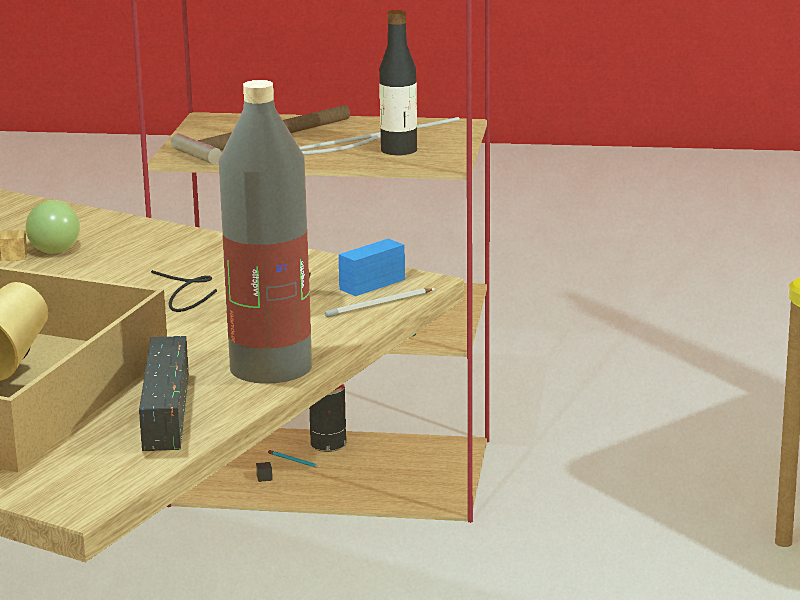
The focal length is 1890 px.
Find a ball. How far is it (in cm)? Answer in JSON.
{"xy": [52, 226], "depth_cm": 230.8}
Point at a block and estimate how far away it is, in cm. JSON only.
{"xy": [371, 267], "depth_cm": 220.4}
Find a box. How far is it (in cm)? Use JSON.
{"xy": [164, 394], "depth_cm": 184.7}
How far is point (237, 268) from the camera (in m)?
1.94
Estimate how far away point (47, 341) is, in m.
2.08
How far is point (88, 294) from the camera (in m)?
2.06
